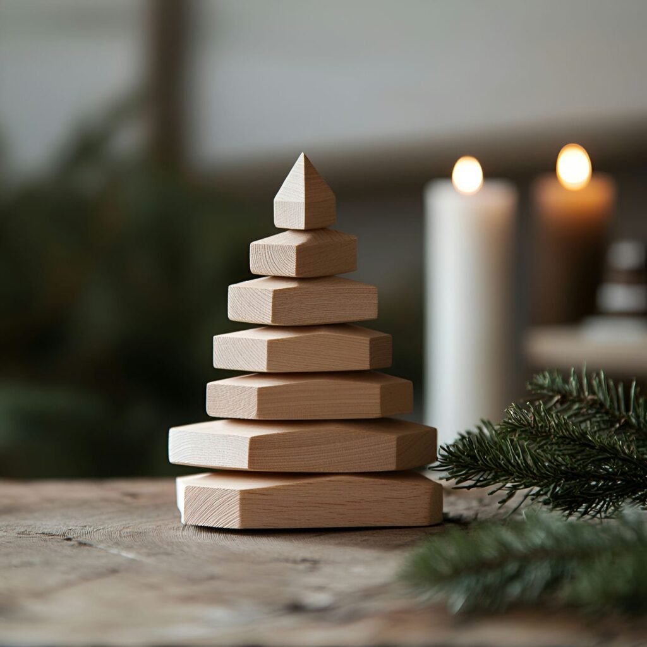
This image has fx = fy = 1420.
(1) Figure out whether the spot at pixel (235, 309) or the white pillar candle located at (469, 299) is nearer the camera. Use a full sentence.
Solution: Weighing the white pillar candle located at (469, 299) against the spot at pixel (235, 309) for camera distance, the nearer is the spot at pixel (235, 309).
(2) Estimate, in the real 3D scene, the distance from the white pillar candle located at (469, 299) to the beech wood block located at (308, 499). Use a full sentence.
Solution: The actual distance between the white pillar candle located at (469, 299) and the beech wood block located at (308, 499) is close to 28 centimeters.
(3) Find the distance between the triangular wooden top piece located at (304, 198) and the stacked wooden blocks located at (306, 392). Use a full sentence.
Solution: Measured point to point, the triangular wooden top piece located at (304, 198) and the stacked wooden blocks located at (306, 392) are 8 centimeters apart.
(4) Guess how far the triangular wooden top piece located at (304, 198) is from the lens. Use a full sentence.
Solution: The depth of the triangular wooden top piece located at (304, 198) is 61 centimeters.
(5) What depth would a depth sensor at the camera report for the beech wood block located at (308, 499)? Use a full sentence.
Solution: The image puts the beech wood block located at (308, 499) at a depth of 60 centimeters.
(6) depth from camera for the stacked wooden blocks located at (306, 392)
Use a full sentence.
Solution: The depth of the stacked wooden blocks located at (306, 392) is 61 centimeters.
(7) Can you tell how far the spot at pixel (151, 553) is from the camera? Use a full sentence.
Solution: The estimated depth of the spot at pixel (151, 553) from the camera is 56 centimeters.
